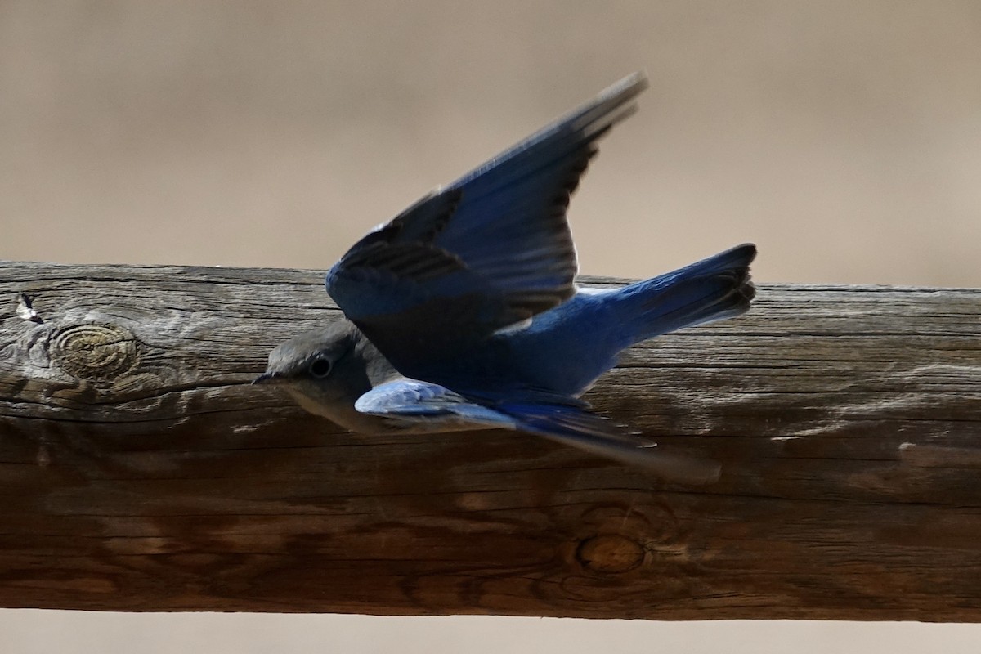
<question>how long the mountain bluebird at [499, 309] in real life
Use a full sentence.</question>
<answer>The longest visible dimension of the mountain bluebird at [499, 309] is 16.5 centimeters.</answer>
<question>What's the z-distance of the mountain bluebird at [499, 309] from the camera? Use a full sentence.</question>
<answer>The mountain bluebird at [499, 309] is at a depth of 48.2 centimeters.</answer>
